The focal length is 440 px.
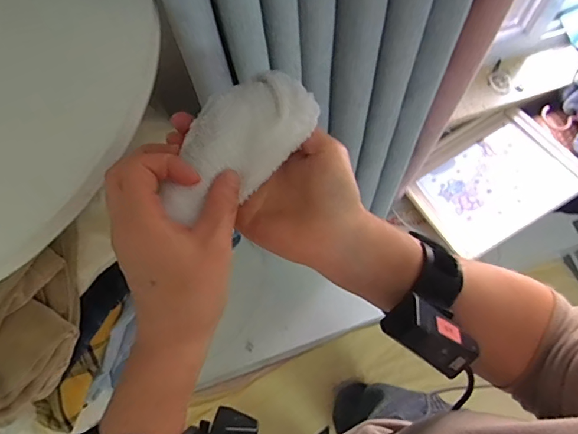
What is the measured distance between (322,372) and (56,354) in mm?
925

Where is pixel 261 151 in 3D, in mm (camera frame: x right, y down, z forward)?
(-19, -45, 306)

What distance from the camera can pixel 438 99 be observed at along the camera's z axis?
2.112 ft

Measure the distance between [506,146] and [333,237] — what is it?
927 mm

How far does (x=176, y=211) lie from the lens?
289 mm

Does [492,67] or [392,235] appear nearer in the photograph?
[392,235]

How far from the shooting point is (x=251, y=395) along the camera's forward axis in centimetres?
127.1

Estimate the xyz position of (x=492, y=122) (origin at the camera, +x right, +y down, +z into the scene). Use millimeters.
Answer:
(522, -241, 1099)

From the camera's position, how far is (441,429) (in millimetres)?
289

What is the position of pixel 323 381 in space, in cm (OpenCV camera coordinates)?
(9.8, 46.5, 125.0)

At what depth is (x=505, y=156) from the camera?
1045 millimetres

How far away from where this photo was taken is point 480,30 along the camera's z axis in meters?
0.522

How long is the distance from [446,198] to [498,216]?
124 mm

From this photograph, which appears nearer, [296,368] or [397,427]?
[397,427]

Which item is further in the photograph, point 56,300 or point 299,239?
point 56,300

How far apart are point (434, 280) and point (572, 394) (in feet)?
0.394

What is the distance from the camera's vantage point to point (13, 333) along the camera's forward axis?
1.345 feet

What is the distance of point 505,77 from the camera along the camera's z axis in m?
1.067

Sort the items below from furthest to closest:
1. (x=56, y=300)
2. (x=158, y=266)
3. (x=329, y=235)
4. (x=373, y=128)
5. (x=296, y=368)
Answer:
(x=296, y=368)
(x=373, y=128)
(x=56, y=300)
(x=329, y=235)
(x=158, y=266)

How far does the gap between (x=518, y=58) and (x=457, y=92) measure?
62.2 cm

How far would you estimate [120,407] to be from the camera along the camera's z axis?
0.842ft

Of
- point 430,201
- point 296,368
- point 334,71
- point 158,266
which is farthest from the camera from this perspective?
point 296,368

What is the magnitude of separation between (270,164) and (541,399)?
0.272 m
